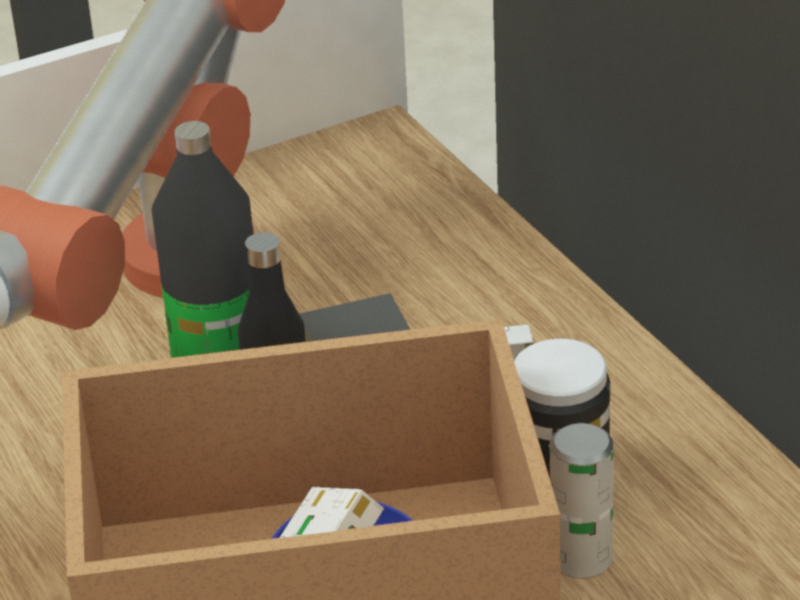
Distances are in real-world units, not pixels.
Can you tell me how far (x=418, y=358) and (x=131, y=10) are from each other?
8.998 feet

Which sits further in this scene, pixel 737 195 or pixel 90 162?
pixel 737 195

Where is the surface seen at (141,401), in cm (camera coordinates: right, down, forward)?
(-22.2, 8.7, 192.6)

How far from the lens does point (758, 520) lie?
6.470ft

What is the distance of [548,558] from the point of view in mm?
1760

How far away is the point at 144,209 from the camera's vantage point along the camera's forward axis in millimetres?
2281

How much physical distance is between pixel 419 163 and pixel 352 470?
56.3 cm

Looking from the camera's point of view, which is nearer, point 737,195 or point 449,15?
point 737,195

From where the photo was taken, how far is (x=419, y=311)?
2249mm

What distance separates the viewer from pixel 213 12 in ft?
7.122

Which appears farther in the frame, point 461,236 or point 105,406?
point 461,236

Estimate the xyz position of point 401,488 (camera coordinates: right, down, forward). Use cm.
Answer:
(0.1, 17.0, 202.3)

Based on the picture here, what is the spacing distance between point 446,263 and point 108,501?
0.499 metres

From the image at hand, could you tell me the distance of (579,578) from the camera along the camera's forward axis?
1923 millimetres

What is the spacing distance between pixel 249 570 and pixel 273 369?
0.250m

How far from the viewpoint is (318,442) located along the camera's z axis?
1.979m

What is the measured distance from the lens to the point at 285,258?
2.335 metres
